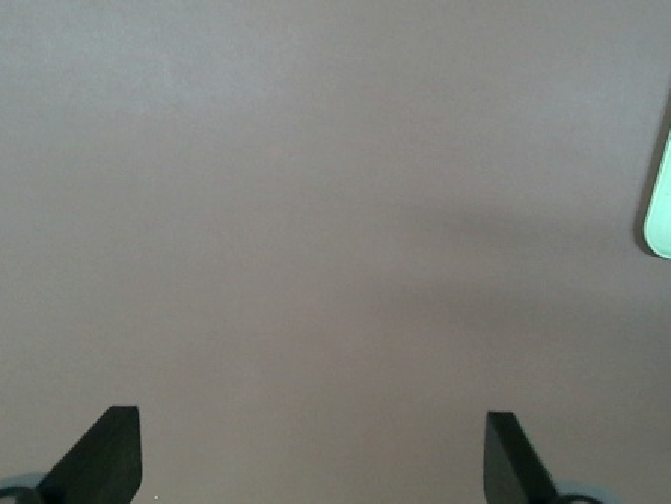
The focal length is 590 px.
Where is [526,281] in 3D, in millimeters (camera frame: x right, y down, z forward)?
(217, 33, 658)

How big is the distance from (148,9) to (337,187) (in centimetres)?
26.8

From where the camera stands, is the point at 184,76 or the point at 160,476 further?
the point at 160,476

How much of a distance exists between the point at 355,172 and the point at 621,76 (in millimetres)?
307

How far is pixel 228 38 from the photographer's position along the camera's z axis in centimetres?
60.0

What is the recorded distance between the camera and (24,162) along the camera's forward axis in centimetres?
62.4

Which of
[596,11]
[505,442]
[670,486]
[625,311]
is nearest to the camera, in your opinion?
[505,442]

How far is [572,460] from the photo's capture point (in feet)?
2.310

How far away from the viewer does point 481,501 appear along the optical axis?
2.341 feet

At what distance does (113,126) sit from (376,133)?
27.9 centimetres

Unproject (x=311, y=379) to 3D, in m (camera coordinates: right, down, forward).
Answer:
(-0.027, 0.145, 0.678)

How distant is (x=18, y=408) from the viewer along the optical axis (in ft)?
2.235

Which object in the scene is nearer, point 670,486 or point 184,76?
point 184,76

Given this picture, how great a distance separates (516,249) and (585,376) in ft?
0.580

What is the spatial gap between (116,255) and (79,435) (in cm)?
21.9

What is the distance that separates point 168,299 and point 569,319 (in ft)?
1.493

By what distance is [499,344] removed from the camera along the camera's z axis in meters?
0.673

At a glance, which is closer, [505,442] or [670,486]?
[505,442]

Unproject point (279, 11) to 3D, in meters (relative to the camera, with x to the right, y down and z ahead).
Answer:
(-0.058, -0.250, 0.595)

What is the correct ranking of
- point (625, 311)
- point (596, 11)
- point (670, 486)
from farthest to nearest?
point (670, 486) > point (625, 311) > point (596, 11)

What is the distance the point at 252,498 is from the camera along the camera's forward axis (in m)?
0.708

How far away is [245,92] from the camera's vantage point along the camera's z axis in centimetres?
61.2

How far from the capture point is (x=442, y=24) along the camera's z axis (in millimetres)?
599
